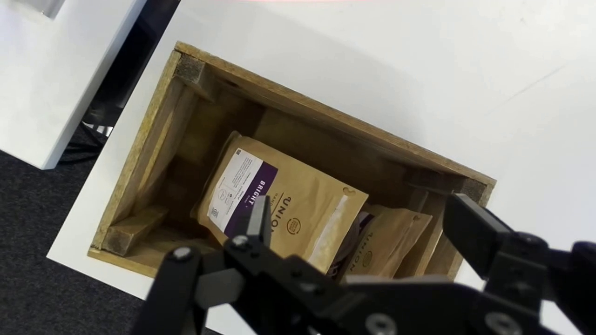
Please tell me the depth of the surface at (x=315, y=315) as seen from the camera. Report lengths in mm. 76
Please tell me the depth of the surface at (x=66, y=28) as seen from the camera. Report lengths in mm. 402
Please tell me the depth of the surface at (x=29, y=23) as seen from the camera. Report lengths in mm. 397
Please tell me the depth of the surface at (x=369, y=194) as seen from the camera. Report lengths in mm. 466
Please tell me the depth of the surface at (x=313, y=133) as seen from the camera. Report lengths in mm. 448
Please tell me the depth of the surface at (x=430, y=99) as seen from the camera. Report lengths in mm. 476
